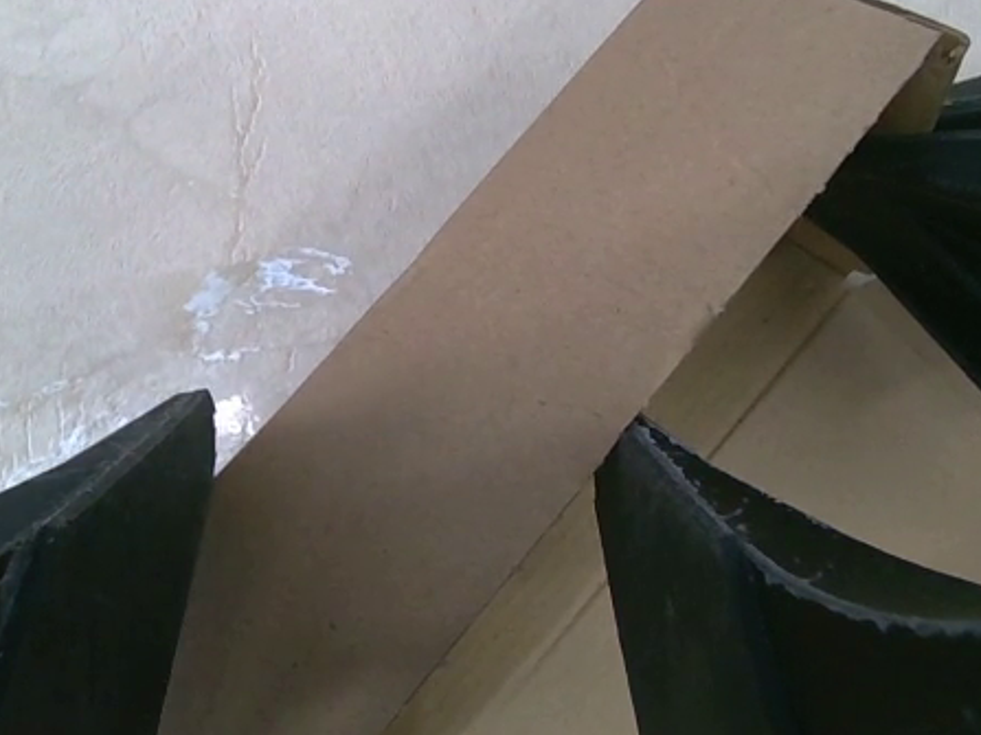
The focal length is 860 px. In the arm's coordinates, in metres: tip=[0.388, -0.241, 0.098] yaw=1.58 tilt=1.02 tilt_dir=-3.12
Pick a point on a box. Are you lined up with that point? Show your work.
Box: pixel (382, 505)
Where the gripper would land if lowered straight down: (401, 418)
Error right in the picture ≈ -0.002 m
Error up in the picture ≈ -0.014 m
Picture right, in the arm's axes = (cos(yaw), sin(yaw)) = (cos(1.58), sin(1.58)) = (-0.009, 1.000)
Picture up, in the arm's axes = (-sin(yaw), cos(yaw)) = (-1.000, -0.009)
Move = error right × picture right + error up × picture up = -0.002 × (-0.009, 1.000) + (-0.014) × (-1.000, -0.009) = (0.014, -0.002) m
New position = tip + move = (0.388, -0.241) + (0.014, -0.002) = (0.402, -0.243) m
Length of the move = √(0.014² + (-0.002)²) = 0.014 m
Lined up (within 0.02 m)? 0.014 < 0.02, so yes
